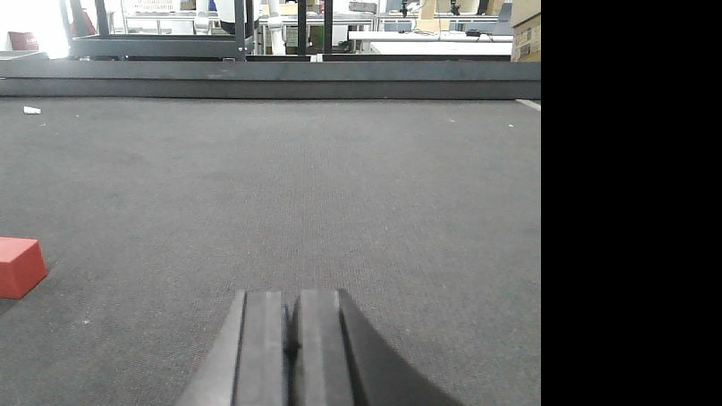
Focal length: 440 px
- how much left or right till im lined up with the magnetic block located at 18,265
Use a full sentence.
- The arm's lateral step to align the jaws with the magnetic block located at 18,265 is 205 mm left.
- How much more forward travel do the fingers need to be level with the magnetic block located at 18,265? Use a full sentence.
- The fingertips would draw even with the magnetic block located at 18,265 after a forward move of 204 mm.
